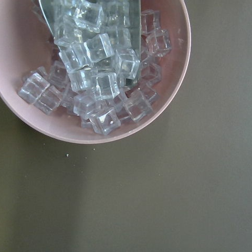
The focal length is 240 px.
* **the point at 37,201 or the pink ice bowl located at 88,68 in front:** The pink ice bowl located at 88,68
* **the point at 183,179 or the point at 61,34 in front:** The point at 61,34
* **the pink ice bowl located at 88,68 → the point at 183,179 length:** 0.199 metres
